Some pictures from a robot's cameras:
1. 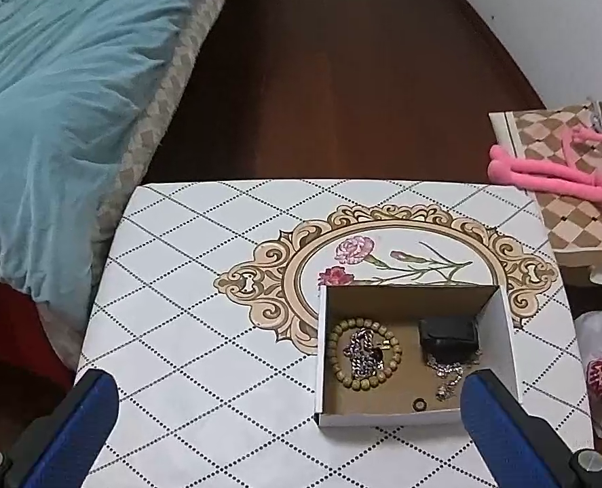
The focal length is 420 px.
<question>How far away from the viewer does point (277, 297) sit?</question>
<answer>Approx. 45.5 cm.</answer>
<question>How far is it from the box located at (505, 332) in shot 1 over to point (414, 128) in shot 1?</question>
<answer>Approx. 105.9 cm.</answer>
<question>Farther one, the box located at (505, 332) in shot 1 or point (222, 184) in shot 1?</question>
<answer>Point (222, 184) in shot 1.</answer>
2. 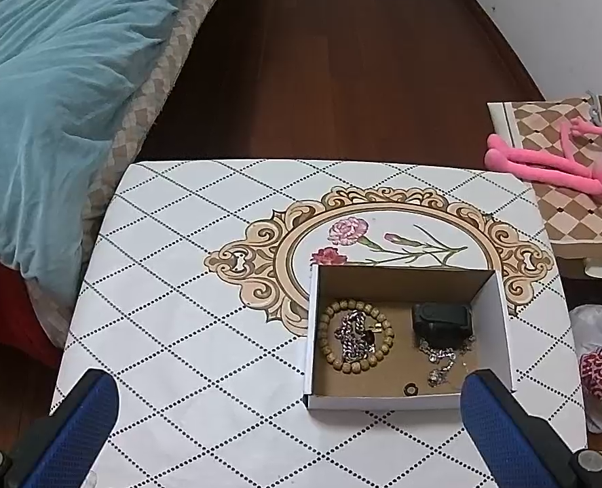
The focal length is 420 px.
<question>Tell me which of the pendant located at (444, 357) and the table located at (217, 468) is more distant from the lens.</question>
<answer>The pendant.</answer>
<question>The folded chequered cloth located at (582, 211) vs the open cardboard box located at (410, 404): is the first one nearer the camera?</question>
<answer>No.</answer>
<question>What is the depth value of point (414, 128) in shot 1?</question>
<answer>Approx. 128.8 cm.</answer>
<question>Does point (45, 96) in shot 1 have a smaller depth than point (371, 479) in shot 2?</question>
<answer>No.</answer>
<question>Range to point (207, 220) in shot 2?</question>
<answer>Approx. 49.1 cm.</answer>
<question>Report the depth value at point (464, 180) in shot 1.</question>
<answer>Approx. 115.9 cm.</answer>
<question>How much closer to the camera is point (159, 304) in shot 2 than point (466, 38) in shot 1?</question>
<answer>122.4 cm.</answer>
